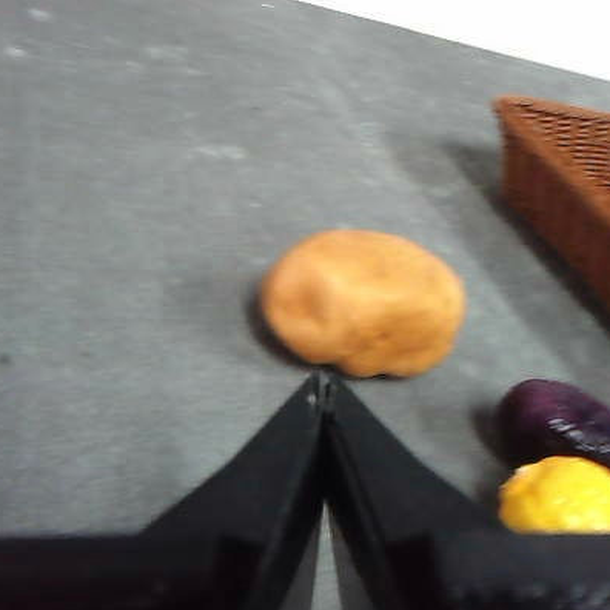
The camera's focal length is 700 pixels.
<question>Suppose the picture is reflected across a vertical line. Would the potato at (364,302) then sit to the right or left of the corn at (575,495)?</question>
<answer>Right.</answer>
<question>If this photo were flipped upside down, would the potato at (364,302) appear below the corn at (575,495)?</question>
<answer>Yes.</answer>
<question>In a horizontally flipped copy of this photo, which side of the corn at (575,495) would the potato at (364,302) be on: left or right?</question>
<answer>Right.</answer>
